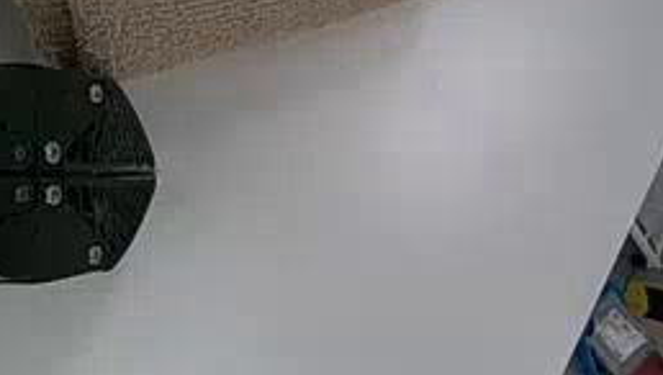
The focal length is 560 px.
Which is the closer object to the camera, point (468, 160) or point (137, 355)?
point (137, 355)

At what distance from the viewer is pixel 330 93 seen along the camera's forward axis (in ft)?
0.816

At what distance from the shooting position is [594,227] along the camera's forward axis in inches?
14.70

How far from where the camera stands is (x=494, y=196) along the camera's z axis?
0.317m

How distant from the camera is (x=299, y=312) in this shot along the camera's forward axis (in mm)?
251

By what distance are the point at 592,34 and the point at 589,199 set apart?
10.8 cm

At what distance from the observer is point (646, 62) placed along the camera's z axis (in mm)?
393

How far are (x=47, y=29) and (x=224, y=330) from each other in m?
0.131

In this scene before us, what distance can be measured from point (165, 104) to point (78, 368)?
10.0 cm

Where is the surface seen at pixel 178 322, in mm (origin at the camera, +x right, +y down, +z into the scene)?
(-59, 52, 219)

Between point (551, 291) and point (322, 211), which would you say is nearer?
point (322, 211)

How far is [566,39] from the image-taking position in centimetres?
34.2

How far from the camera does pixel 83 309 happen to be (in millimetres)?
199

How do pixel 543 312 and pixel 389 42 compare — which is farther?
pixel 543 312

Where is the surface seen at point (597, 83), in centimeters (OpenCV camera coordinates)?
(17.6, -6.9, 36.3)

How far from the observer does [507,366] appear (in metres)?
0.336

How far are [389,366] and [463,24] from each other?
0.594 ft

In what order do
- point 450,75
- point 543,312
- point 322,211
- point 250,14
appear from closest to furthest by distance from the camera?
point 250,14 → point 322,211 → point 450,75 → point 543,312

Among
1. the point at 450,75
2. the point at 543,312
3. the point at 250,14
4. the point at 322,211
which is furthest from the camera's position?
the point at 543,312

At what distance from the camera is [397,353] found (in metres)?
0.286

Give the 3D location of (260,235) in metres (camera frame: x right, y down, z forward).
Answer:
(-0.030, 0.020, 0.236)

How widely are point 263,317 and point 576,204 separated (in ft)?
0.749

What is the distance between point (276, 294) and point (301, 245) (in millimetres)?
24
